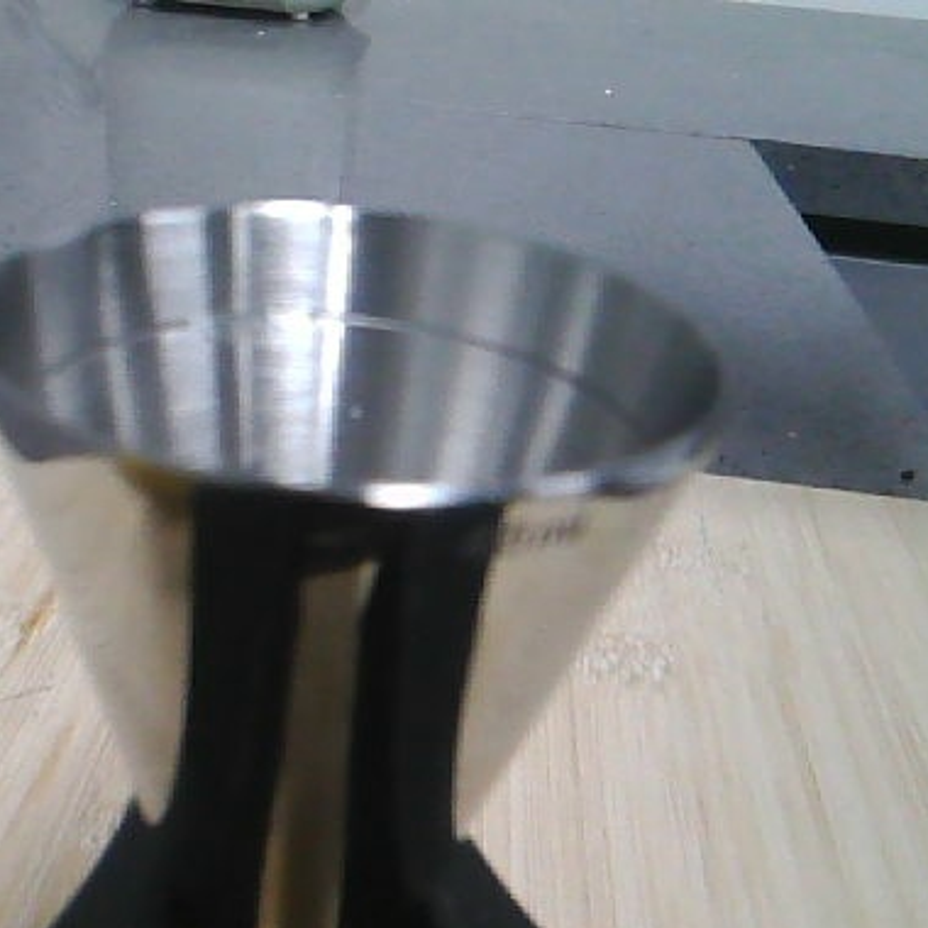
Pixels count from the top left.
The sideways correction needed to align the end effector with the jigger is 0.2 inches to the right.
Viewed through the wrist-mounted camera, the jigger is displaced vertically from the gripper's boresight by 1.6 inches up.
